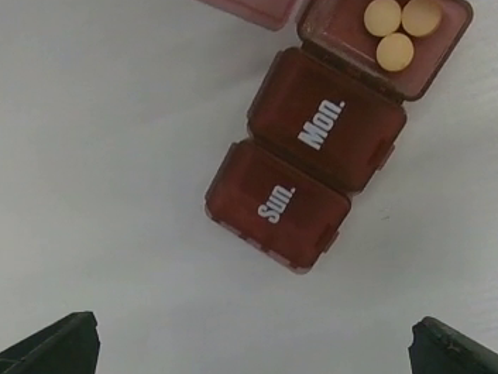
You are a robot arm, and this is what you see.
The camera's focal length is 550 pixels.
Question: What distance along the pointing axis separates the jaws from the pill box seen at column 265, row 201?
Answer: 0.038 meters

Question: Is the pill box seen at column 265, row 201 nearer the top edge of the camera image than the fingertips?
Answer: yes

